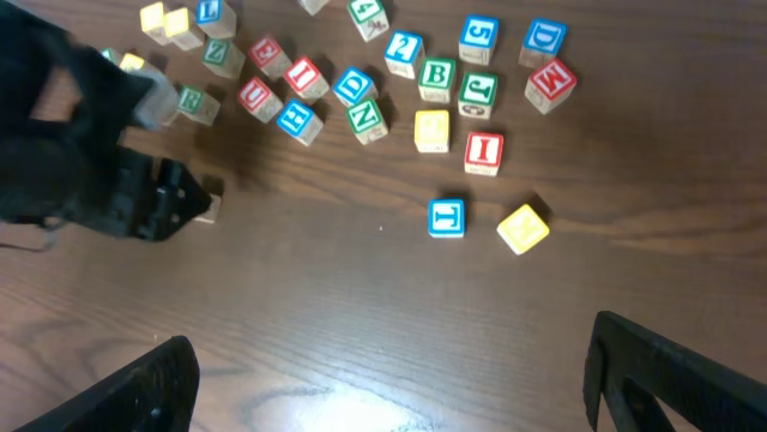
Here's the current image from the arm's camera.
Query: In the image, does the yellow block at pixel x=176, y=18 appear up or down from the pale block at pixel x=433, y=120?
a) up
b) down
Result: a) up
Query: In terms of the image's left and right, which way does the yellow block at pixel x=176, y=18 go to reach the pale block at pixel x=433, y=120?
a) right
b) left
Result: a) right
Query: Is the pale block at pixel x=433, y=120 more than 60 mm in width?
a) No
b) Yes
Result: a) No
